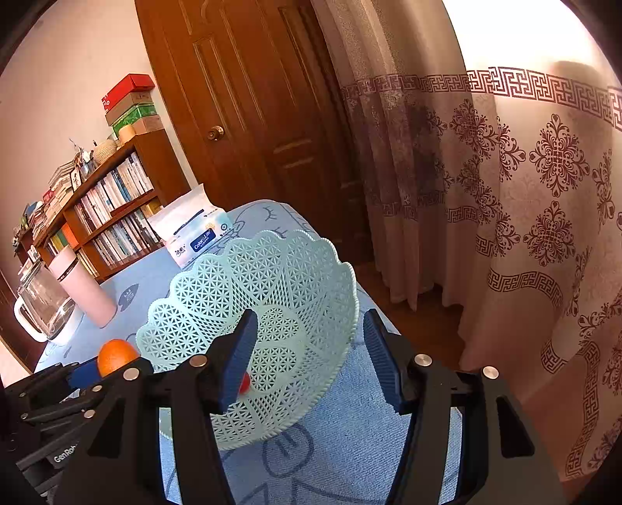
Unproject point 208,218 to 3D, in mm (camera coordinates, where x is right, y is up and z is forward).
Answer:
(-174, 62, 390)

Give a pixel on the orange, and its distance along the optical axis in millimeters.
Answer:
(117, 356), 110 millimeters

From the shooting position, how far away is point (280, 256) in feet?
0.82

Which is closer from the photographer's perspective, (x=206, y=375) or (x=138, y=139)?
(x=206, y=375)

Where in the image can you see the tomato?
(244,383)

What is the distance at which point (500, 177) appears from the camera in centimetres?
30.6

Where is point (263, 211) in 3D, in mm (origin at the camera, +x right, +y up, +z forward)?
(-87, 83, 449)

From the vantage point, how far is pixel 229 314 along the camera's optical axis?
0.25m

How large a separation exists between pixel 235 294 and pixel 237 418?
5.67 inches

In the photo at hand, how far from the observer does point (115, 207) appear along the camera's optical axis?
3.096 ft

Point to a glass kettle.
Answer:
[41, 301]

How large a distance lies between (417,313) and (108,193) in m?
1.62

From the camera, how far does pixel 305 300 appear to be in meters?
0.23

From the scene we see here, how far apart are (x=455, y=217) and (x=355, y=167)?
22.47 inches

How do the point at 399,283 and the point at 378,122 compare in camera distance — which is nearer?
the point at 378,122

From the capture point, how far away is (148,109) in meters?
0.78

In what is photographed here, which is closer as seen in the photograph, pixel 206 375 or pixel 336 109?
pixel 206 375

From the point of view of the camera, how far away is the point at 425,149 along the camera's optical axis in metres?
0.62

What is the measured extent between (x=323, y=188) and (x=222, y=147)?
20.68 inches

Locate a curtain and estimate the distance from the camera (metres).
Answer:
(505,194), 0.302 metres

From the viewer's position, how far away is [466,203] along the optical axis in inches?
23.81
